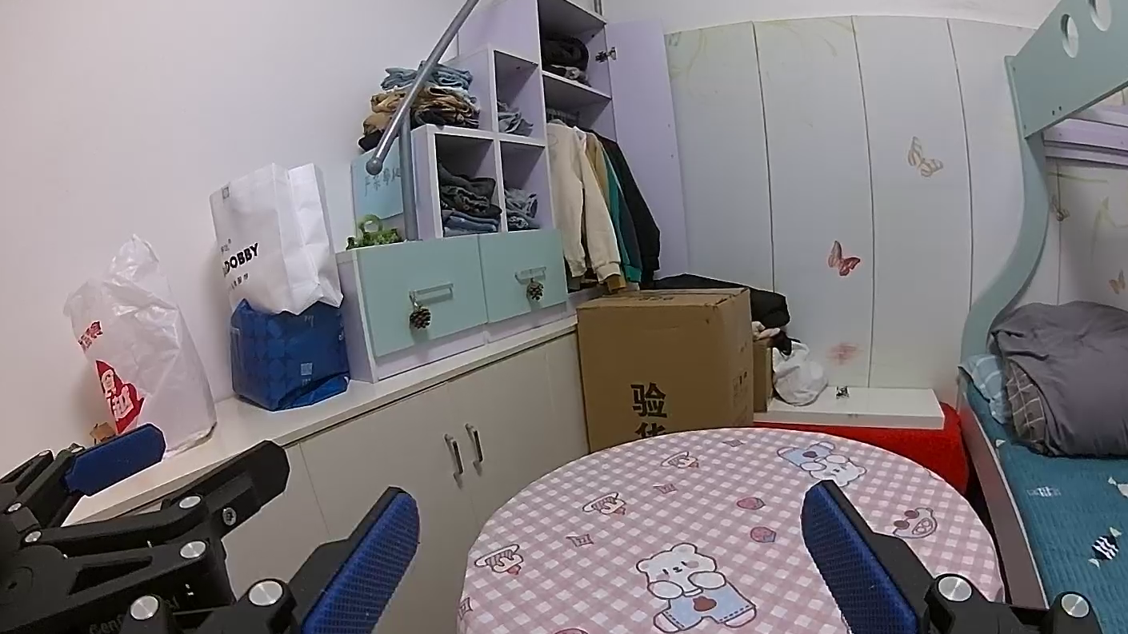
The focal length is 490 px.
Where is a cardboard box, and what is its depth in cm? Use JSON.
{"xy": [761, 353], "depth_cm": 163.4}
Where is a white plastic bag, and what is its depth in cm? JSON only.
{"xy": [268, 217], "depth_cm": 80.6}
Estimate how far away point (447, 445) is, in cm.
105.7
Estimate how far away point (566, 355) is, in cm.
146.2
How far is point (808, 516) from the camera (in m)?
0.11
